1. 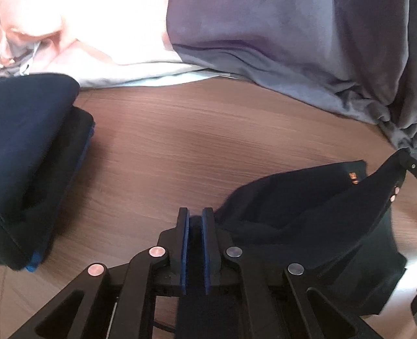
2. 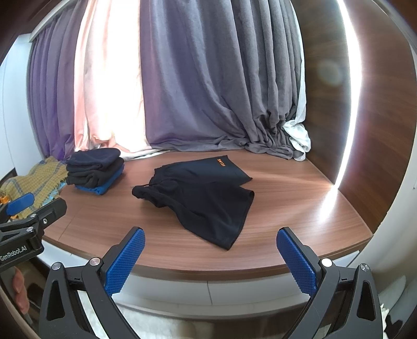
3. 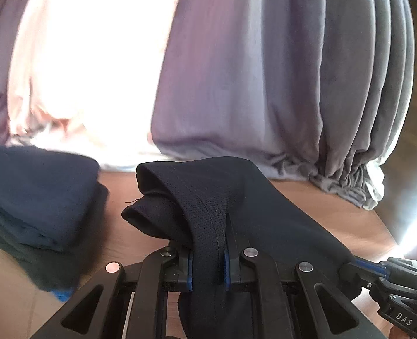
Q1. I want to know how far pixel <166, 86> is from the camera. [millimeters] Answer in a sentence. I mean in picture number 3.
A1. Pixel <166, 86> lies at roughly 378 mm from the camera.

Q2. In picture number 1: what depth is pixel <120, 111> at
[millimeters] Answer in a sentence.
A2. In camera coordinates, pixel <120, 111> has a depth of 284 mm.

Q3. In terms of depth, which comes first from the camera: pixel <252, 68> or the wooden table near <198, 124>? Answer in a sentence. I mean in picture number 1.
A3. Of pixel <252, 68> and the wooden table near <198, 124>, the shallower in depth is the wooden table near <198, 124>.

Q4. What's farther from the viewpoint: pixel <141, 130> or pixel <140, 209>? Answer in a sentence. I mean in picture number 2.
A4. Looking at pixel <141, 130> and pixel <140, 209>, the one further back is pixel <141, 130>.

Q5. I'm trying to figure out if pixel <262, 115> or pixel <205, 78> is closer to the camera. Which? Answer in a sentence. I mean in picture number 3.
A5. For pixel <262, 115> versus pixel <205, 78>, closer to the camera is pixel <205, 78>.

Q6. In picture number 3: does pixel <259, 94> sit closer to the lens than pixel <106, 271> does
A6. No.

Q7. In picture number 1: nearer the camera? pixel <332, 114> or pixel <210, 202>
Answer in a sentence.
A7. Between pixel <332, 114> and pixel <210, 202>, the one closer to the camera is pixel <210, 202>.

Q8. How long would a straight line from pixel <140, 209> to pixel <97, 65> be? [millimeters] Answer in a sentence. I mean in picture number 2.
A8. The real-world distance between pixel <140, 209> and pixel <97, 65> is approximately 726 mm.

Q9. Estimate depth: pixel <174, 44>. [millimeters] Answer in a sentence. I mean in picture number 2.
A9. The estimated depth of pixel <174, 44> from the camera is 534 mm.

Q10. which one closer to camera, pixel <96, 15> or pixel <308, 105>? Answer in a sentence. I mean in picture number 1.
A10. From the camera's viewpoint, the closer of pixel <96, 15> and pixel <308, 105> is pixel <96, 15>.

